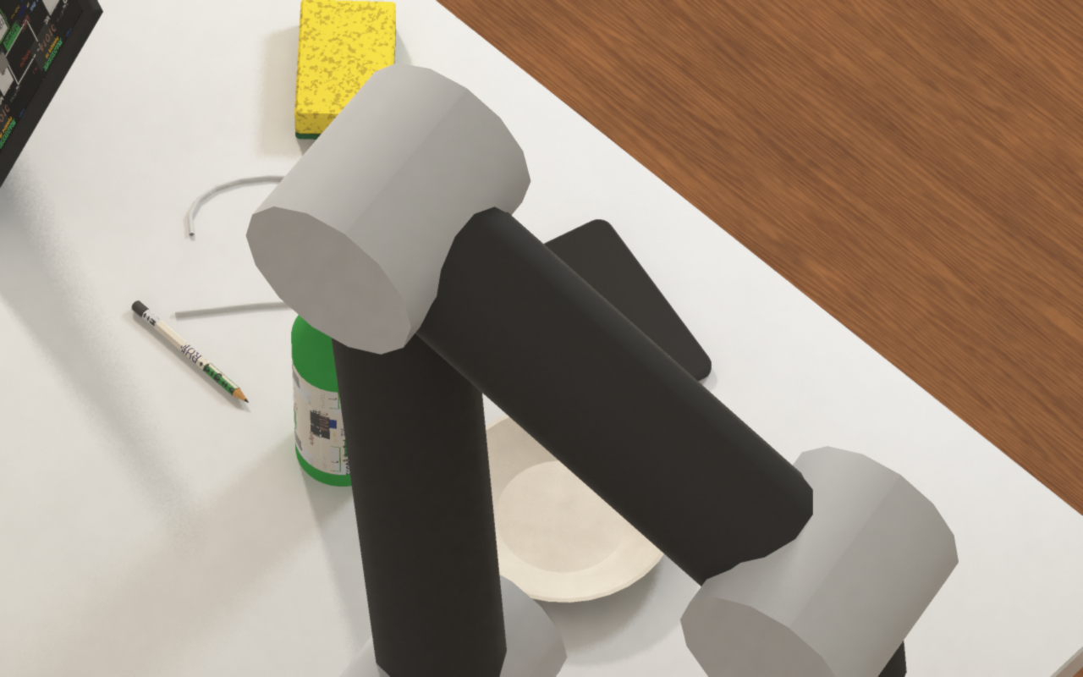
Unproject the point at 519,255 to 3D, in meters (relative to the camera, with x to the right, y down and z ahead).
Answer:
(-0.011, -0.044, 2.459)

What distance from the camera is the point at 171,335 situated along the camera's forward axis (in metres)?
3.153

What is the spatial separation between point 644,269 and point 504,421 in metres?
0.167

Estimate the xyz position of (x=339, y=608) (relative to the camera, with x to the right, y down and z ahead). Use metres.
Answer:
(-0.132, 0.177, 3.043)

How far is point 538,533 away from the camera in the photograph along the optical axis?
121.05 inches

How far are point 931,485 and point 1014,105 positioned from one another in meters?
1.015

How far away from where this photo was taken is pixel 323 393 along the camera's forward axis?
118.35 inches

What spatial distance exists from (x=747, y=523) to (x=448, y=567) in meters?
0.284

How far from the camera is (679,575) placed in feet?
10.051

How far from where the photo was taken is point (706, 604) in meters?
2.467

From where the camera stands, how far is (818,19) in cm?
411.3

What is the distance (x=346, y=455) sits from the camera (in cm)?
306.5

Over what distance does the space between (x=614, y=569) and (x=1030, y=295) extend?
0.988m

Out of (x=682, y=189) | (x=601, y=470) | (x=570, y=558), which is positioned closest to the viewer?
(x=601, y=470)

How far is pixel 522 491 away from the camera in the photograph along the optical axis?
3.093 metres

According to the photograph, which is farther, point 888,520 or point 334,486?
point 334,486

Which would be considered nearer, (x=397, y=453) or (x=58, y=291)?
(x=397, y=453)
